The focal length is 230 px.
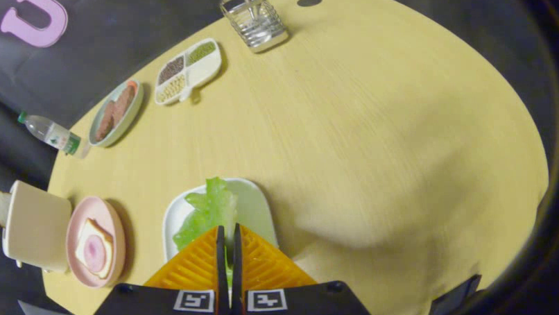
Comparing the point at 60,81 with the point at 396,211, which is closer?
the point at 396,211

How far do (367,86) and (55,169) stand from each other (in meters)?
1.025

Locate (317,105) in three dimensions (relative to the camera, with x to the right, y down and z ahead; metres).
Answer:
(0.048, -0.071, 0.271)

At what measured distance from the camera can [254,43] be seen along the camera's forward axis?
13.45 inches

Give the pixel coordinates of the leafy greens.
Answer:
[207, 207]

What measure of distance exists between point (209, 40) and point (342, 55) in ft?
1.012

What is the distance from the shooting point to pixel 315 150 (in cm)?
24.4

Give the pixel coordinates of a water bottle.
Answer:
(50, 132)

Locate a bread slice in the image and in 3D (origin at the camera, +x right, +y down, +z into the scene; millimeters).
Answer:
[95,249], at (-291, 190, 256)

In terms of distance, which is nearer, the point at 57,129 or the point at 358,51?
the point at 358,51

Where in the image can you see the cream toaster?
[36, 225]

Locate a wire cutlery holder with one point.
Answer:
(254, 19)

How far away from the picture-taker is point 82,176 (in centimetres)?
42.6

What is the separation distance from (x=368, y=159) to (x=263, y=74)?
0.221 meters

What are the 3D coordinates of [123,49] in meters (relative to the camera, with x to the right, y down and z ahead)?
(-0.517, -0.422, 0.555)

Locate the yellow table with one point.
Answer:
(372, 145)

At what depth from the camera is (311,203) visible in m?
0.218

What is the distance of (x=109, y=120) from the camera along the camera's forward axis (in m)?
0.449

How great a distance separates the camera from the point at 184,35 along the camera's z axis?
59.6cm

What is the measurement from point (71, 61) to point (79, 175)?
0.512 m

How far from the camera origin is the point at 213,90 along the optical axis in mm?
363

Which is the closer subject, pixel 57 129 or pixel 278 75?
pixel 278 75

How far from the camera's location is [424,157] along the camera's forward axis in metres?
0.195
